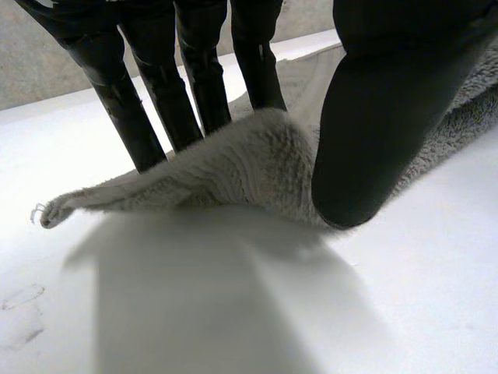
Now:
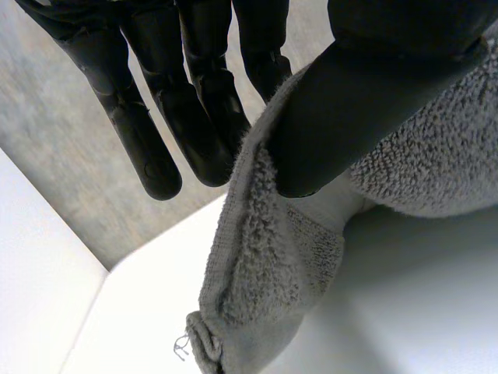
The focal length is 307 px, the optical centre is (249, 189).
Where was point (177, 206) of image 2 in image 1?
[10, 89]
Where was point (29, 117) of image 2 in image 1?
out of view
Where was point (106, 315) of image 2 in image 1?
out of view
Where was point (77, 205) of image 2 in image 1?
out of view
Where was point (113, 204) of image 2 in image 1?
out of view
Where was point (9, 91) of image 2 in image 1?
out of view
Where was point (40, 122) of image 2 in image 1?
out of view
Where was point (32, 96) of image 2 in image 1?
out of view
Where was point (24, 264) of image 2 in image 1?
out of view
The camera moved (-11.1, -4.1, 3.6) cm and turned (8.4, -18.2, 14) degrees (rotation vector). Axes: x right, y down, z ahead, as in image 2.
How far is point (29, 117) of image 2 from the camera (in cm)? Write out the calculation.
Same point in image 1: out of view, so can't triangulate
Depth ≈ 55.2 cm
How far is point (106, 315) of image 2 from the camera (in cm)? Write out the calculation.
Same point in image 1: out of view, so can't triangulate
Depth ≈ 45.8 cm
